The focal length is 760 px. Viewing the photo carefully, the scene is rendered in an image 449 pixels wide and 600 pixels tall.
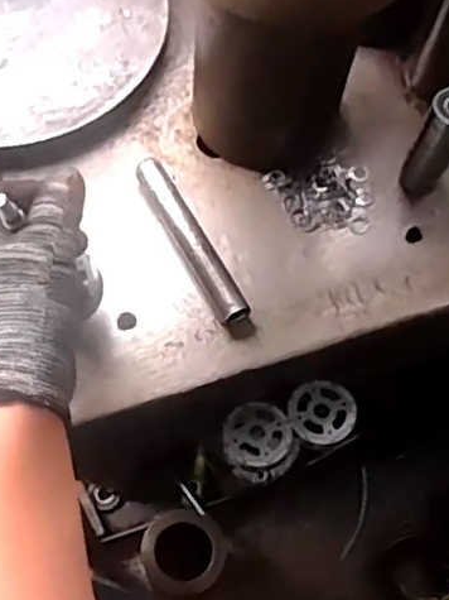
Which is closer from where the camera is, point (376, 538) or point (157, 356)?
point (157, 356)

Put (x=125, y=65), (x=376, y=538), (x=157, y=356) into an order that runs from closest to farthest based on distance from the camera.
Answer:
(x=157, y=356) < (x=125, y=65) < (x=376, y=538)

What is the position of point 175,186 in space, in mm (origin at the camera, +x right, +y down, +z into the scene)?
(-38, -83, 592)

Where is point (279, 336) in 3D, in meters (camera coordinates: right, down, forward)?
(0.038, 0.028, 0.543)

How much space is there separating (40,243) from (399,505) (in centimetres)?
67.5

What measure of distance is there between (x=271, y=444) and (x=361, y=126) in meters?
0.260

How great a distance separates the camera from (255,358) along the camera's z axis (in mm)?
533

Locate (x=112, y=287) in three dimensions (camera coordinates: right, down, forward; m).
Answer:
(-0.083, -0.008, 0.558)

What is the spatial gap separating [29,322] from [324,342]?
0.240m

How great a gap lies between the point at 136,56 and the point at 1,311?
31.6 cm

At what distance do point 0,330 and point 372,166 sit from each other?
0.352 metres

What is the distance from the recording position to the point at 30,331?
1.224 feet

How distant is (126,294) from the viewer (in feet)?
1.823

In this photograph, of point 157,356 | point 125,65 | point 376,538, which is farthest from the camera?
point 376,538

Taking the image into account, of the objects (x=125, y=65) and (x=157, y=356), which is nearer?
(x=157, y=356)

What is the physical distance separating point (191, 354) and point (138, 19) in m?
0.285

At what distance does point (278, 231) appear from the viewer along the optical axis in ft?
1.918

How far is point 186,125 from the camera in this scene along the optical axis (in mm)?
623

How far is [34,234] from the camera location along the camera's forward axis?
39.5 centimetres

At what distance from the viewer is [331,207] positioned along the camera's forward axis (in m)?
0.597

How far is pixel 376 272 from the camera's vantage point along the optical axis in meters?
0.572

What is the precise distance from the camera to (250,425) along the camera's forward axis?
57.7cm
